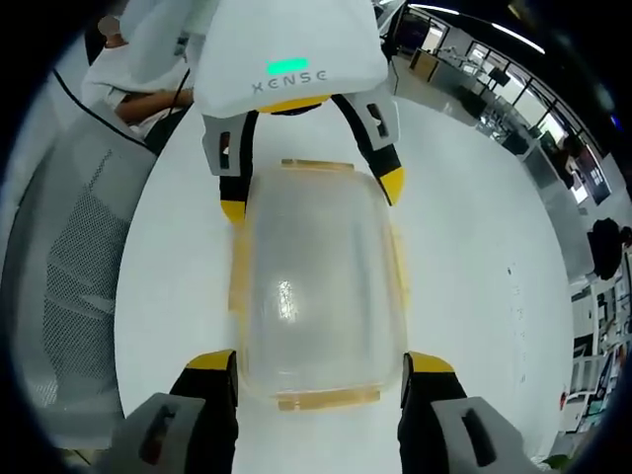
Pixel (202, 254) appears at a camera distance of 0.196 m.
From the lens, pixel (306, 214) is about 0.203 m away.
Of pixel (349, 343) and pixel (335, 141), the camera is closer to pixel (349, 343).
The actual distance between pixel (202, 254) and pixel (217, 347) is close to 0.096 m.
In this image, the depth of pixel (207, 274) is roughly 0.190 m.
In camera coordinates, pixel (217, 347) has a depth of 0.166 m.
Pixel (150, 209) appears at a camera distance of 0.205 m.
